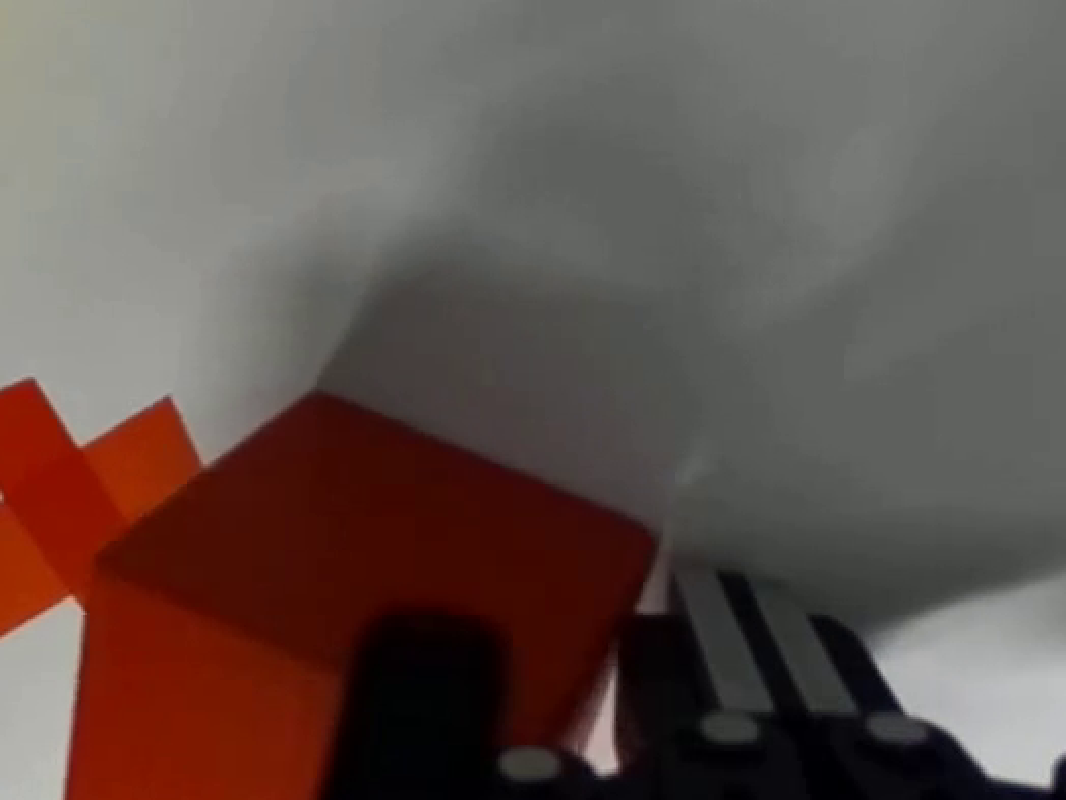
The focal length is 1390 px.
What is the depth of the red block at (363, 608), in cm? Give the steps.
Physical size ≈ 6.7 cm
Opposite edges: (71, 756), (580, 499)
Size in the image = √((580 - 71)² + (756 - 499)²) = 570 px
Depth = focal length · physical size / size in the image = 1390 · 6.7 / 570 = 16.3 cm
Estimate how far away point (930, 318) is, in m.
0.148
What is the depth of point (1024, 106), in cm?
13.7
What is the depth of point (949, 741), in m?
0.125
